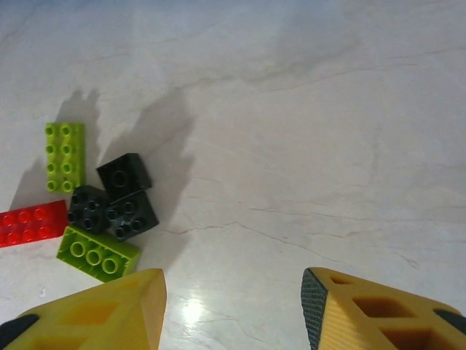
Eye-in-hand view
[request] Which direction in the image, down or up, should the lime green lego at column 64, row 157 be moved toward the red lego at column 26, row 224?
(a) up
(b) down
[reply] (b) down
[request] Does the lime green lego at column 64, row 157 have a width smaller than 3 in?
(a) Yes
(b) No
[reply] (a) Yes
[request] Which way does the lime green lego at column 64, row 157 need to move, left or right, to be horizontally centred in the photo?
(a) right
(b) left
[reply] (a) right
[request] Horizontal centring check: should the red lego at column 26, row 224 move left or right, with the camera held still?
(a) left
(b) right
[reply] (b) right
